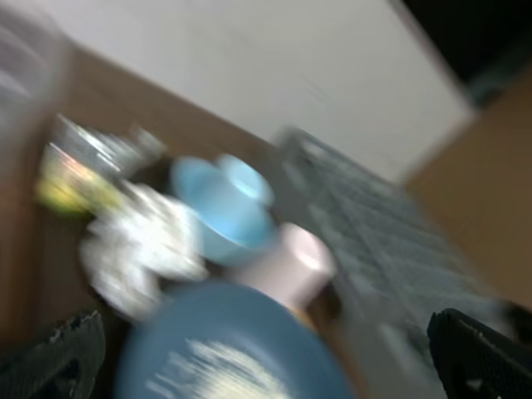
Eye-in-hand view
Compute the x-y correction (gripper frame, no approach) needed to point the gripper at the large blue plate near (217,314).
It's 4.0 centimeters to the left and 14.4 centimeters down in the gripper's frame.
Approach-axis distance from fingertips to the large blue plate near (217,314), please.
Approximately 15.5 centimeters.
